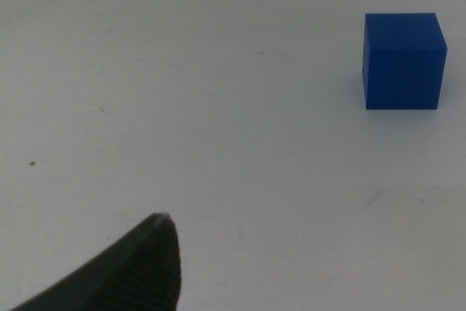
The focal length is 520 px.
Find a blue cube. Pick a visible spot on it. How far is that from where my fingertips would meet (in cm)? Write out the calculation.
Where the fingertips would meet: at (338, 247), depth ≈ 11.9 cm
Blue cube: at (404, 48), depth ≈ 34.1 cm
Forward = object depth - fingertip depth = 34.1 - 11.9 = 22.2 cm
Right of the fingertips ≈ 5.6 cm
Down from the fingertips ≈ -7.2 cm
Straight-line distance = √(forward² + right² + down²) = √(22.2² + 5.6² + (-7.2)²) = 24.0 cm
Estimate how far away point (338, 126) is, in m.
0.36
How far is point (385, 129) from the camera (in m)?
0.35
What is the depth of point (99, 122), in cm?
36.4
